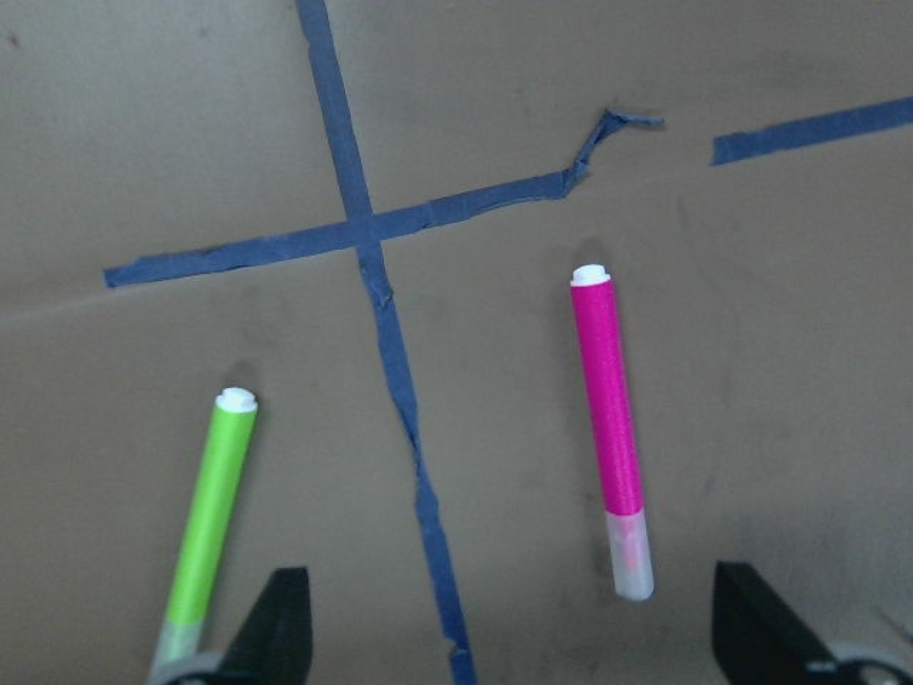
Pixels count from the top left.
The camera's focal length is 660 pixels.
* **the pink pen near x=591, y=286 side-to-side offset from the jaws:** Right 3.6 centimeters.
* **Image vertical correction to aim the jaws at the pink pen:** Up.
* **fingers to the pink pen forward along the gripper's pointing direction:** 9.0 centimeters.
